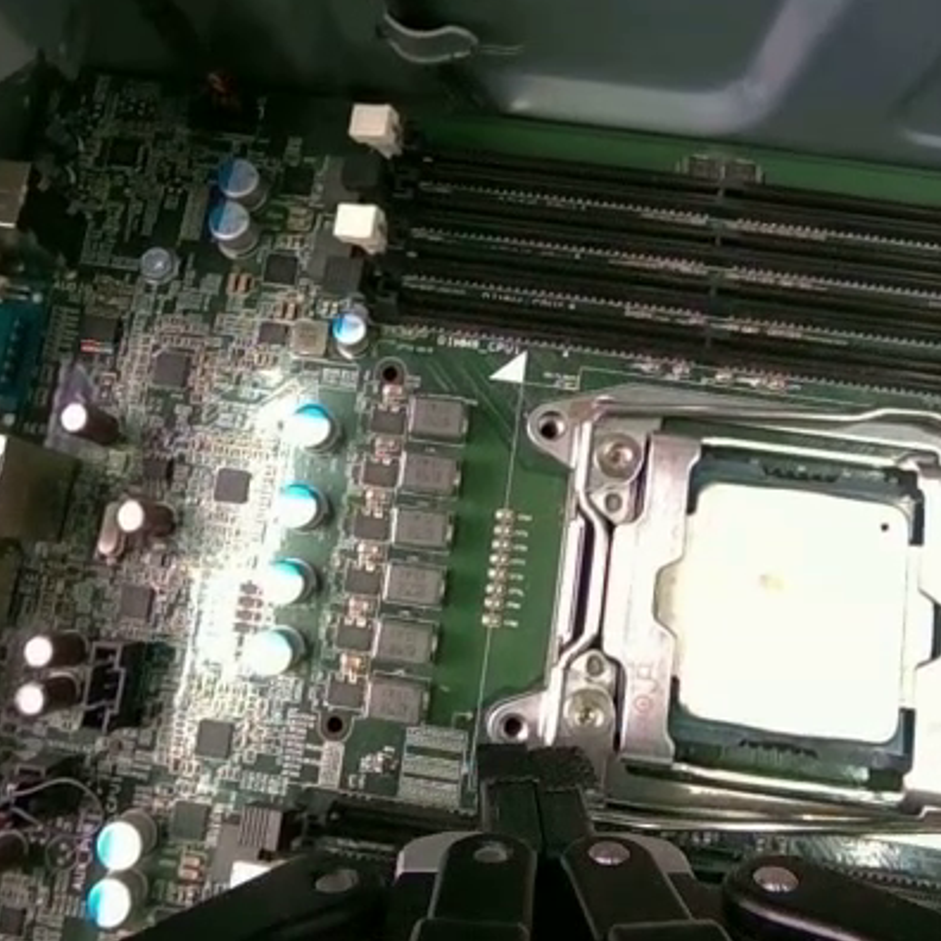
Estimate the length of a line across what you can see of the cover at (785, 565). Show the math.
True span ~ 7.7 cm
Edge pixels: (772, 831), (793, 404)
Span in the image = sqrt((793 - 772)**2 + (831 - 404)**2) = 428 px
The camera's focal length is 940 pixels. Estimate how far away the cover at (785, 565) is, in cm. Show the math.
Depth = focal length * true span / span in the image = 940 * 7.7 / 428 = 16.9 cm
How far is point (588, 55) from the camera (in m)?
0.177
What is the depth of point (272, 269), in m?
0.187
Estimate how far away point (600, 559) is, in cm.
17.1
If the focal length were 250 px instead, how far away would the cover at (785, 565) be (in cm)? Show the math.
Depth = focal length * true span / span in the image = 250 * 7.7 / 428 = 4.5 cm
